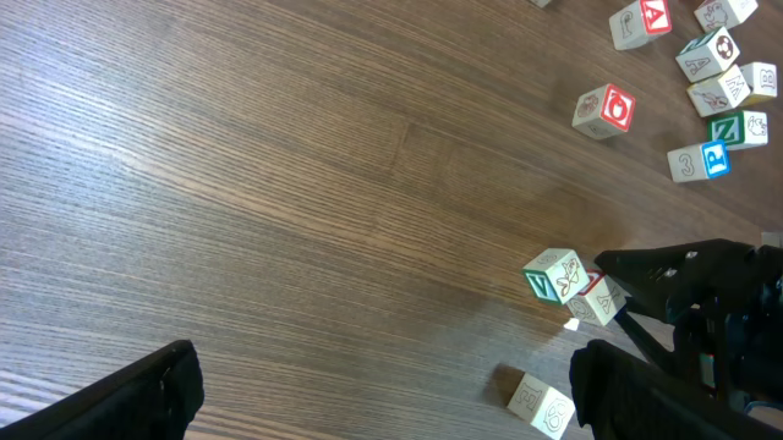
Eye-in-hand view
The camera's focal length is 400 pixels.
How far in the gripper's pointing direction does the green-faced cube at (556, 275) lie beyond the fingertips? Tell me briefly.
16.8 cm along the approach axis.
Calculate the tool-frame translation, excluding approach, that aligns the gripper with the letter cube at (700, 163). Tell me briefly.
Shift 26.6 cm right and 3.2 cm down.
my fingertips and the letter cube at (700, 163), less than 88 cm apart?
yes
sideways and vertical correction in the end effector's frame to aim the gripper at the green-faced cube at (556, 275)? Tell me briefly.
Shift 11.9 cm right and 8.8 cm down.
